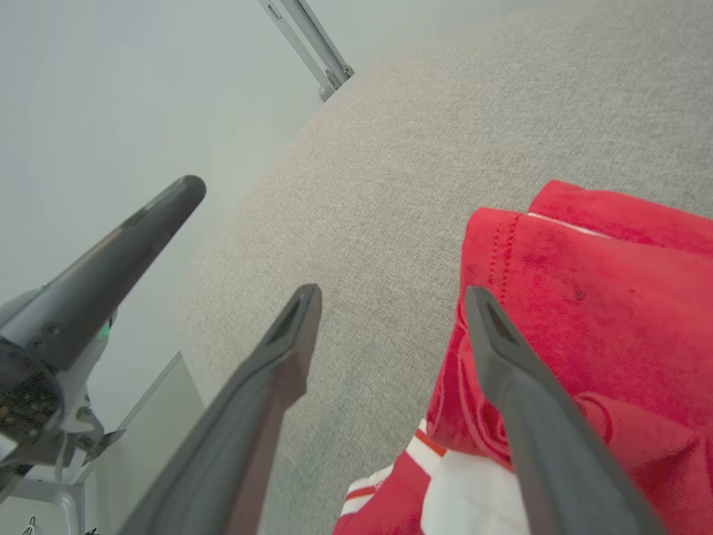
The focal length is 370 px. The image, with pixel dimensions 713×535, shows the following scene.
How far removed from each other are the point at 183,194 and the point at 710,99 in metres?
0.25

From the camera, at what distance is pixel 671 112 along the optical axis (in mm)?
173

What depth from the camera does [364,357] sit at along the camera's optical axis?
211mm

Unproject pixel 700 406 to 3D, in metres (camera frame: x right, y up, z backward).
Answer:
(0.084, -0.034, -0.082)

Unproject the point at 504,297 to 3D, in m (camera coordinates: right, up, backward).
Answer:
(0.052, -0.011, -0.125)

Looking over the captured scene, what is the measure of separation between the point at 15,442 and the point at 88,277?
2.28 inches

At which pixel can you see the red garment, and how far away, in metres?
(647,298), 0.096 metres

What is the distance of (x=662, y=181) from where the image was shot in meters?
0.16

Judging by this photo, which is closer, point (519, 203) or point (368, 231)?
point (519, 203)

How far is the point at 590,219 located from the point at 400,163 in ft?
0.57

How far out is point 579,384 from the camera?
10.4 cm

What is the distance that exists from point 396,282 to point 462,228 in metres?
0.05

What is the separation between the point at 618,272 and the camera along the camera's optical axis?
102 mm

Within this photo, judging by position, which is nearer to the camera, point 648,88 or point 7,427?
point 7,427

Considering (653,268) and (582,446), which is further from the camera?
(653,268)

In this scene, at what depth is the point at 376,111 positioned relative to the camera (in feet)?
1.25

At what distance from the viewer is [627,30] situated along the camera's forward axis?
232mm

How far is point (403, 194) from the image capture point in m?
0.27
